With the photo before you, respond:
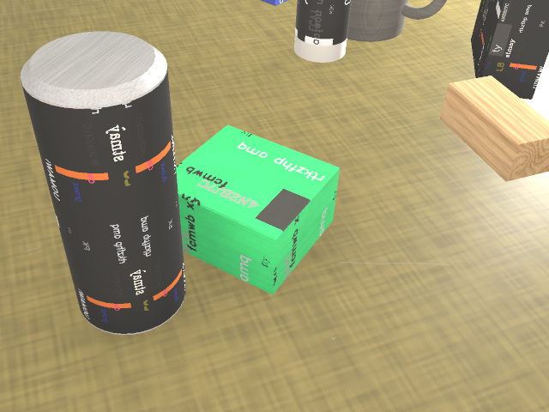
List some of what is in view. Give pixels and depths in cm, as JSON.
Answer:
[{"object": "can", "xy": [111, 174], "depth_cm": 23.2}, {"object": "block", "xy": [497, 127], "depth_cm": 39.7}]

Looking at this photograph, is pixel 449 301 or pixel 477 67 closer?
pixel 449 301

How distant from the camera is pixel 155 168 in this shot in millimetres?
243

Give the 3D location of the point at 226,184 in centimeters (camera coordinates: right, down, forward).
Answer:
(-2.5, -1.1, 32.4)

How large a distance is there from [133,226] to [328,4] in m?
0.30

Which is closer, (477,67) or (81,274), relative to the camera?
(81,274)

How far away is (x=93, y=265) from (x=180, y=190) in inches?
2.76

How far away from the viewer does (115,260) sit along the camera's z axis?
261 mm

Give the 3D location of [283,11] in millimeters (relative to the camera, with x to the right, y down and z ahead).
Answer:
(8, -183, 586)

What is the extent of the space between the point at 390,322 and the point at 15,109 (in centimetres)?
30.4

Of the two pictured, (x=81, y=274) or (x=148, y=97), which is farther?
(x=81, y=274)

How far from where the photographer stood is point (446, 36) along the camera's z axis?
0.56 m

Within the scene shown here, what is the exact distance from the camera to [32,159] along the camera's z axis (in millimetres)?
401

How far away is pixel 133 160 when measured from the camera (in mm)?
233

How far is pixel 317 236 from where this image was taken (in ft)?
1.15

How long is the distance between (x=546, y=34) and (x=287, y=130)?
0.652ft

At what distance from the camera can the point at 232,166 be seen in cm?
33.5

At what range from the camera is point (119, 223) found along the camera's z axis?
249mm
